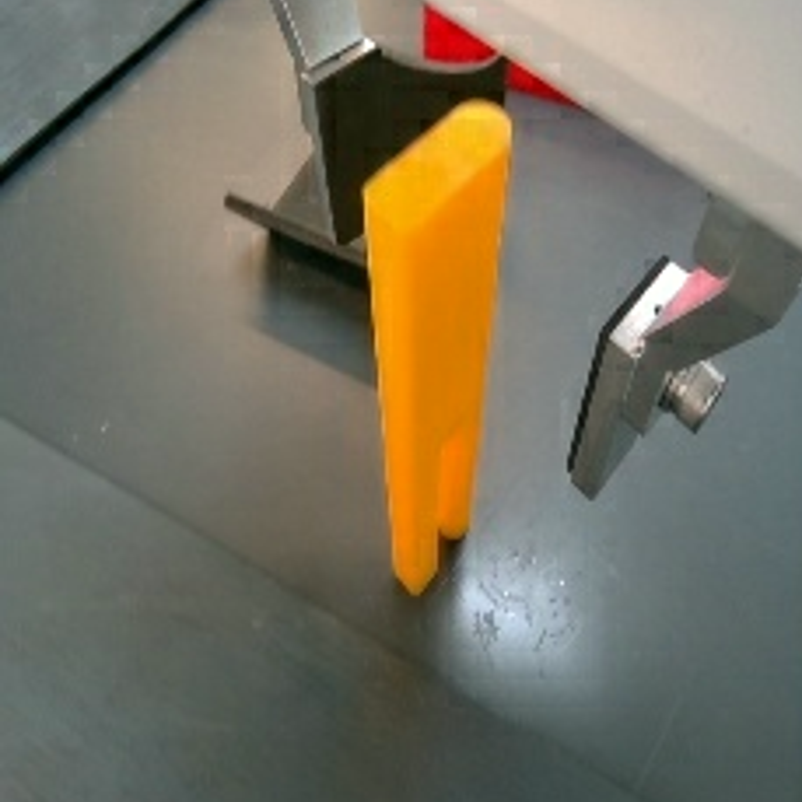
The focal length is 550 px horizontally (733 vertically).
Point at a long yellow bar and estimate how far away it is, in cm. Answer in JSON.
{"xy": [436, 218], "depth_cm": 11.6}
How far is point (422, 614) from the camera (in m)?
0.23
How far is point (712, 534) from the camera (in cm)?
25.0
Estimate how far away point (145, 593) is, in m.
0.19
